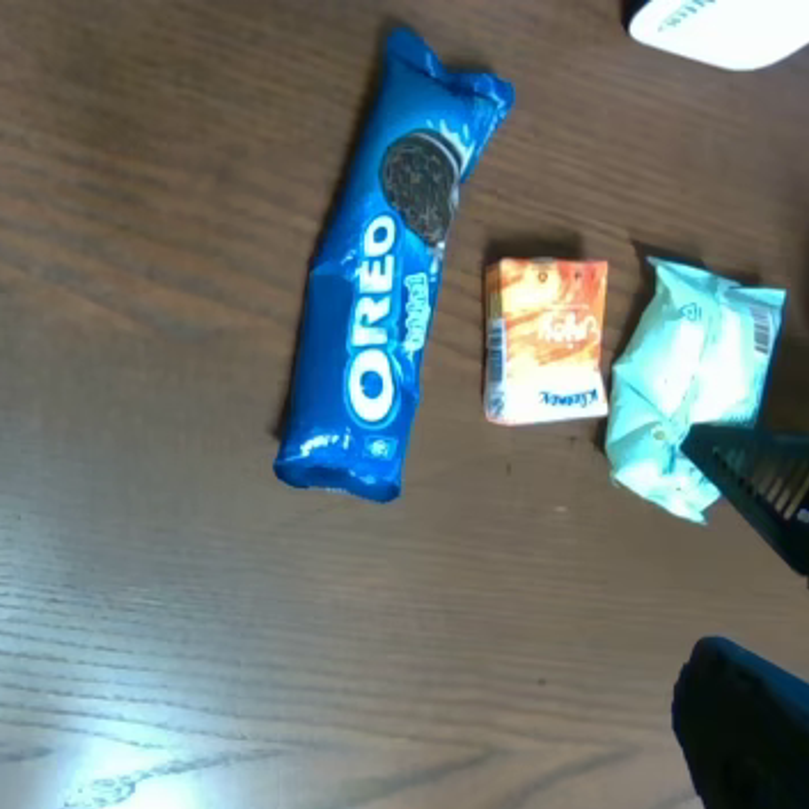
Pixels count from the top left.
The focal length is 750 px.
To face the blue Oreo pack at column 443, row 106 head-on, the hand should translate 51 mm to the right and 51 mm up.
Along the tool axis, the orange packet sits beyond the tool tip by 250 mm.
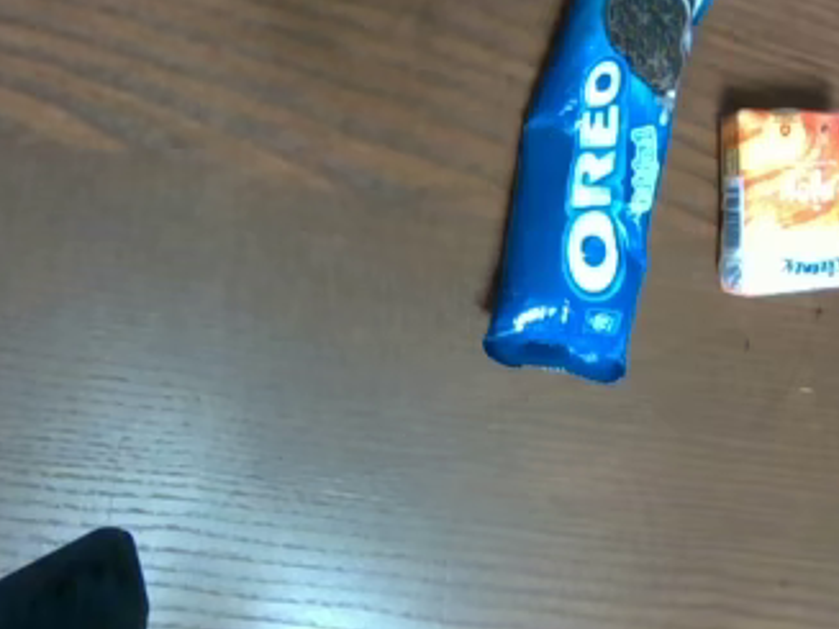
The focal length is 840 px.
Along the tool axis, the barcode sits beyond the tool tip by 251 mm.
